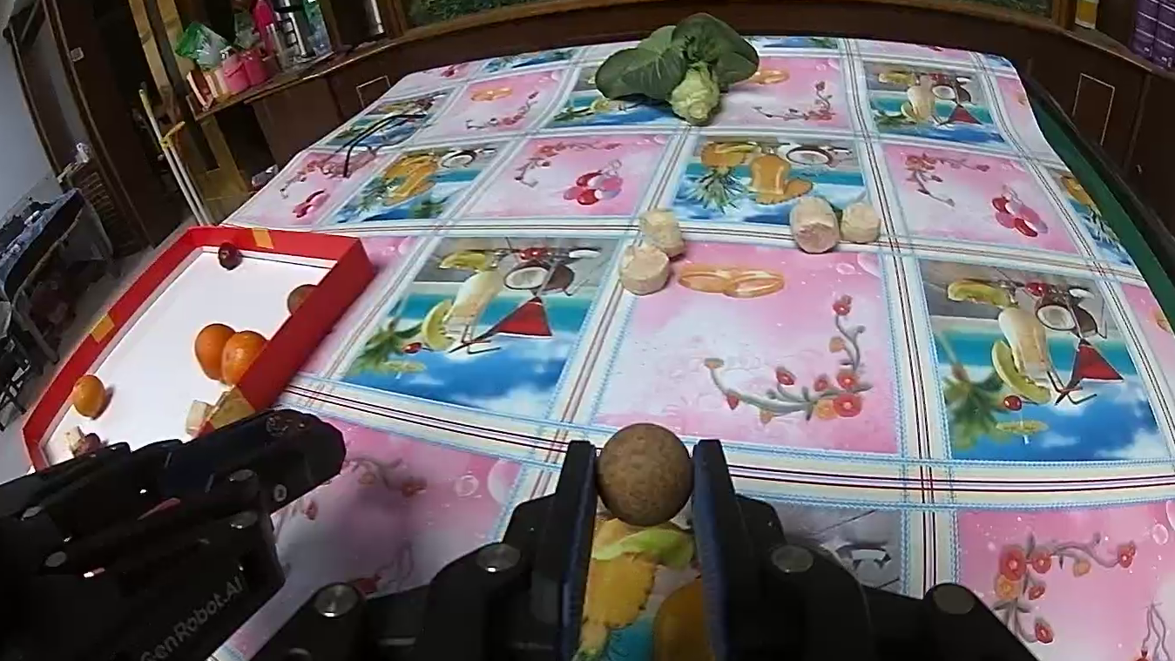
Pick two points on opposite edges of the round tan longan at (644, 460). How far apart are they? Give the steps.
Actual span ≈ 2.3 cm
Edge pixels: (644, 422), (644, 526)
Span in the image = 526 - 422 = 104 px
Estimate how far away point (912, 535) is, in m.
0.159
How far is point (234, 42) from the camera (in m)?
1.383
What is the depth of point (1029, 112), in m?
0.383
